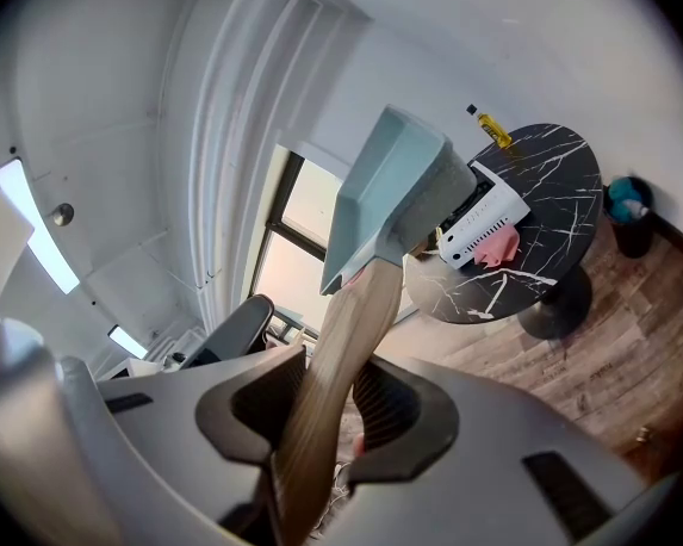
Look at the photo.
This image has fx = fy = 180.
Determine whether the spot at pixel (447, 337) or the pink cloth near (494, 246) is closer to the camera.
the pink cloth near (494, 246)
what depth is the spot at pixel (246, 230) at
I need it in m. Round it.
about 1.72m
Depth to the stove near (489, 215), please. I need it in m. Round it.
about 0.36m
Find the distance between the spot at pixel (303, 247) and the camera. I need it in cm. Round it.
about 199cm
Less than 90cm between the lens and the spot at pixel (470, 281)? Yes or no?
yes
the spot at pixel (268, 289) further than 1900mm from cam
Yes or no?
yes
